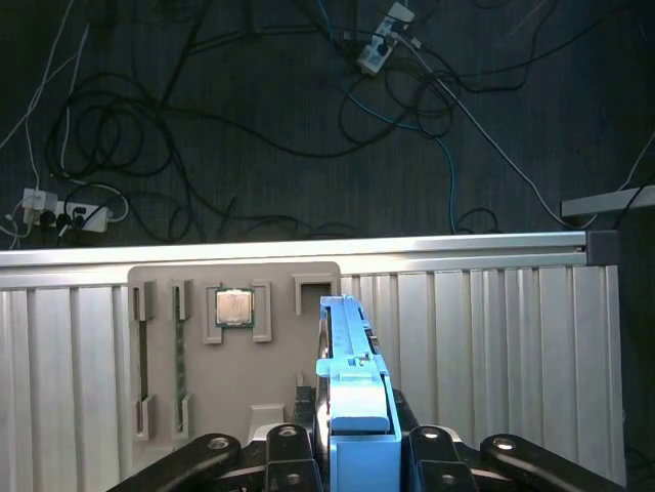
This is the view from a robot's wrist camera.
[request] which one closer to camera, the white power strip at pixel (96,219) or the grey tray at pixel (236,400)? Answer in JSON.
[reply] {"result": "grey tray"}
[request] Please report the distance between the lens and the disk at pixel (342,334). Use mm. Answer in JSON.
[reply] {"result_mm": 170}
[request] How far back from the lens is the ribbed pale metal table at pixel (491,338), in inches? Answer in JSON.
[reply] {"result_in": 17.0}
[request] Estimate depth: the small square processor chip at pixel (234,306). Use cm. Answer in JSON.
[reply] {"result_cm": 38.9}
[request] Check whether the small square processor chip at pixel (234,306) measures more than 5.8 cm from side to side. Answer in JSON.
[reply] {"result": false}
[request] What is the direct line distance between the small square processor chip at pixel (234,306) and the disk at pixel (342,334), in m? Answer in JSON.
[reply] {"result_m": 0.239}
